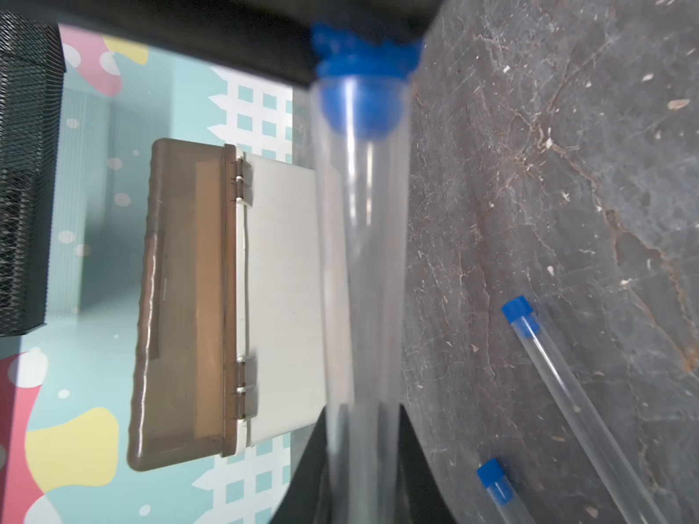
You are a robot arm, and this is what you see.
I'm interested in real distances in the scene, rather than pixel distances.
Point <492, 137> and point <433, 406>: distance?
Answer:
It comes to 20.5cm.
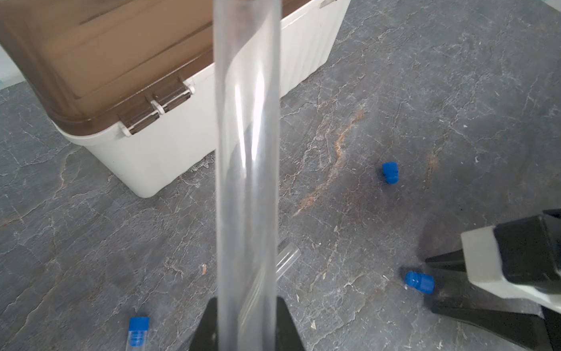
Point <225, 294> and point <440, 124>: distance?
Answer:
It comes to 39.4cm.
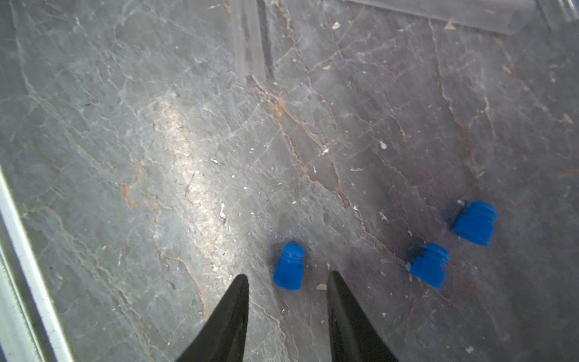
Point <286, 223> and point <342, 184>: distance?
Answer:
It comes to 4.0cm.
